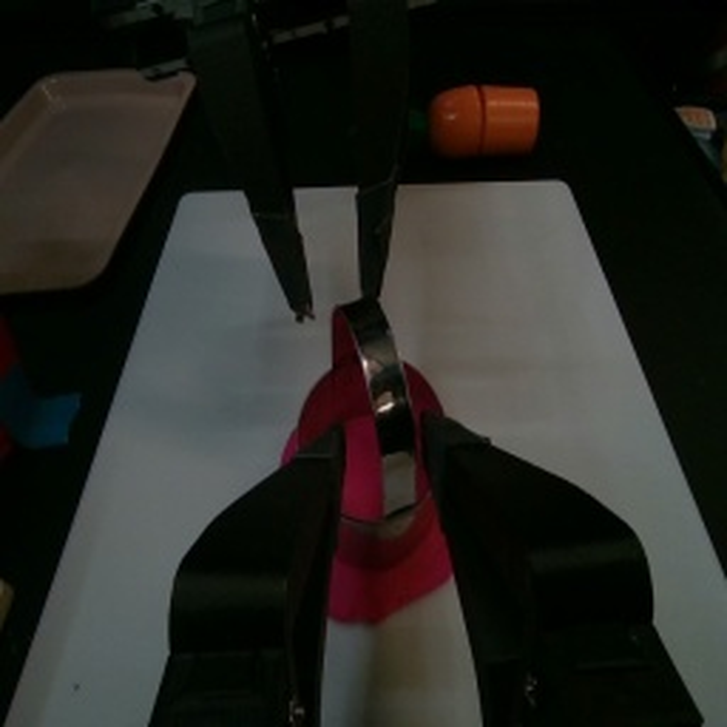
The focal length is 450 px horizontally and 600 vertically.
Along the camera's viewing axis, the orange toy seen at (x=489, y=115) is 11.4 in out.
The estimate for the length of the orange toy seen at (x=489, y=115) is 2.8 in.
